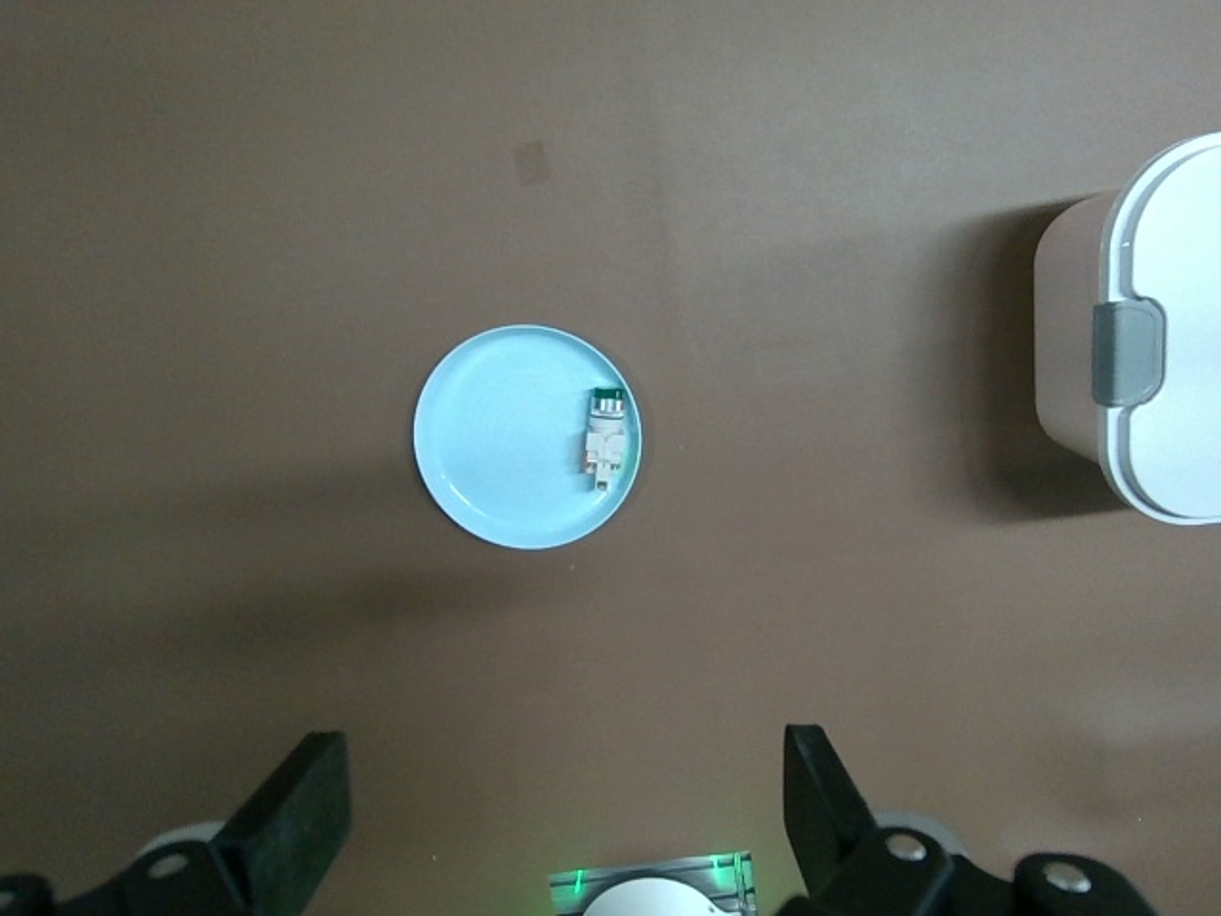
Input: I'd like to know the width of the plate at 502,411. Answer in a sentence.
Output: The plate at 502,411 measures 186 mm across.
